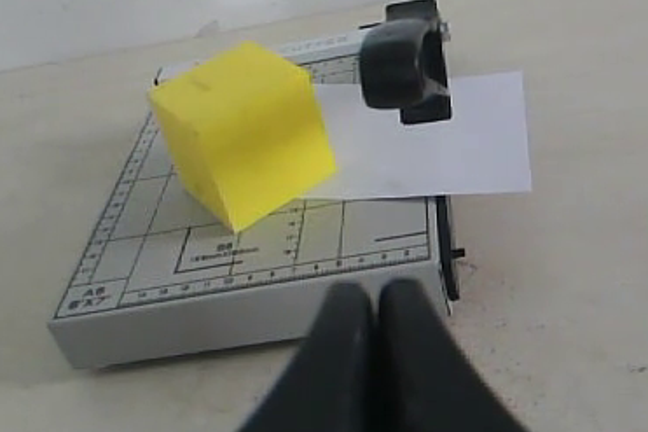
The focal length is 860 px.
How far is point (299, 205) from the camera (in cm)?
41.7
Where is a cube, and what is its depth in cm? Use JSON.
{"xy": [243, 130], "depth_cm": 39.2}
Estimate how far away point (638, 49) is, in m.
0.543
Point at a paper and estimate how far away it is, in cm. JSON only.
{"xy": [472, 153], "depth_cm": 41.9}
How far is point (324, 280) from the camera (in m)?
0.368
